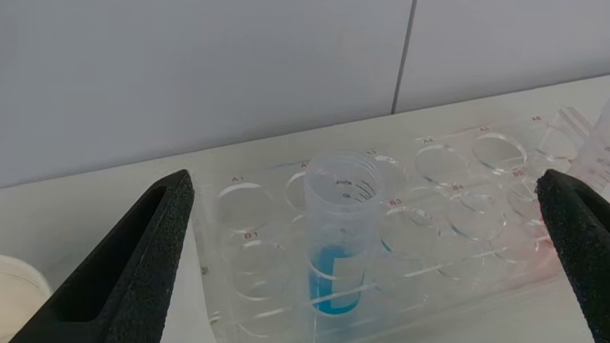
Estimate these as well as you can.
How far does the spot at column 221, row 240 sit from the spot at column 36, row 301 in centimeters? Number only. 8.3
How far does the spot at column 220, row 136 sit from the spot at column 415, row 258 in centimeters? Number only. 18.7
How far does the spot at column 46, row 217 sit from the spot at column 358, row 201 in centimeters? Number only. 24.8
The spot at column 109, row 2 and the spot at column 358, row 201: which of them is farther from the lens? spot at column 109, row 2
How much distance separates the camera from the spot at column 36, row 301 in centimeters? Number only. 19.4
